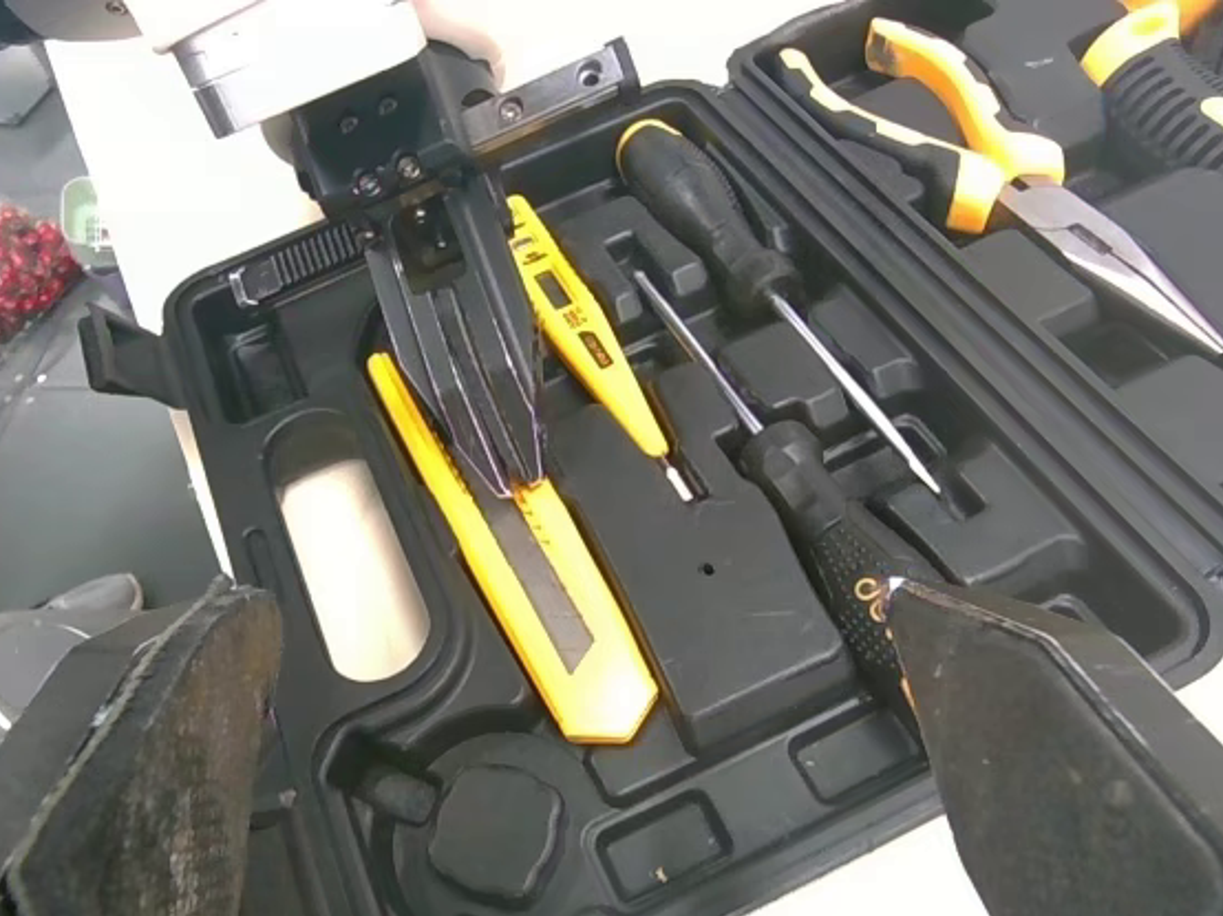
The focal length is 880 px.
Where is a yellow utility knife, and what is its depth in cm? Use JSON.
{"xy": [546, 590], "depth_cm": 20.6}
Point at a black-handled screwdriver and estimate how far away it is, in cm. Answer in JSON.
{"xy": [667, 171], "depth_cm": 26.1}
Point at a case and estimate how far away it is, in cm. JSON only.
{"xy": [491, 866], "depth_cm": 18.0}
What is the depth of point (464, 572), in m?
0.216
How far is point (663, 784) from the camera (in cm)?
18.8
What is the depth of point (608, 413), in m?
0.230
